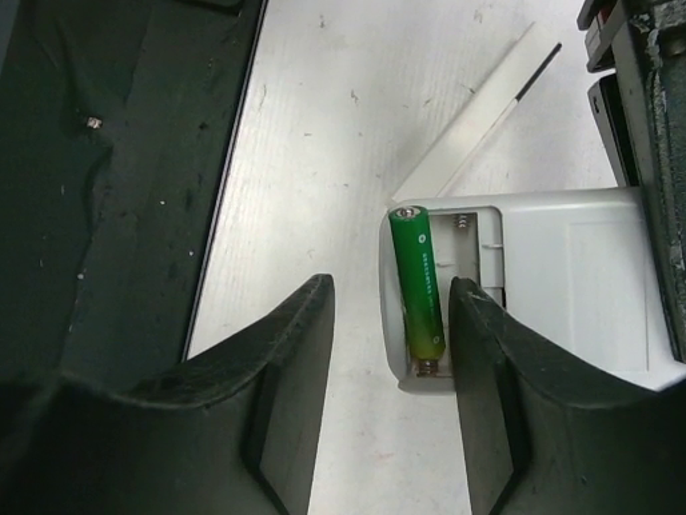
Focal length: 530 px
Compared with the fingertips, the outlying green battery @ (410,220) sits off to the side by 0.5 centimetres right.
